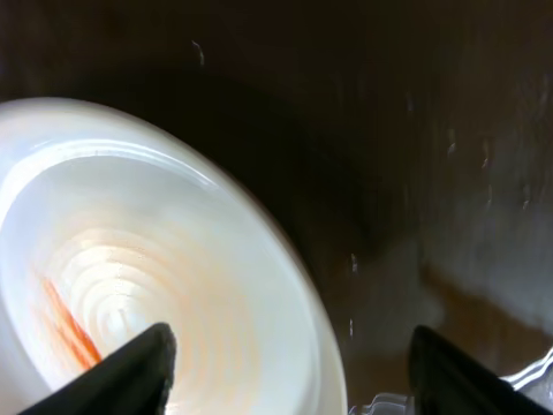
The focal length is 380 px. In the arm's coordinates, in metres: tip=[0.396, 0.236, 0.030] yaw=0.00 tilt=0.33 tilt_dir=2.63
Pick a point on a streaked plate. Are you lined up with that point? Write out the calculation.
Streaked plate: pixel (156, 254)
Where the gripper would land: (318, 283)
Error right in the picture ≈ -0.062 m
Error up in the picture ≈ 0.004 m
Picture right, in the arm's axes = (cos(yaw), sin(yaw)) = (cos(0.00), sin(0.00)) = (1.000, 0.000)
Picture up, in the arm's axes = (-sin(yaw), cos(yaw)) = (0.000, 1.000)
Move = error right × picture right + error up × picture up = -0.062 × (1.000, 0.000) + 0.004 × (0.000, 1.000) = (-0.062, 0.004) m
Target = tip + move = (0.396, 0.236) + (-0.062, 0.004) = (0.334, 0.240) m
Length of the move = √((-0.062)² + 0.004²) = 0.062 m
Lined up (within 0.02 m)? 0.062 ≥ 0.02, so no
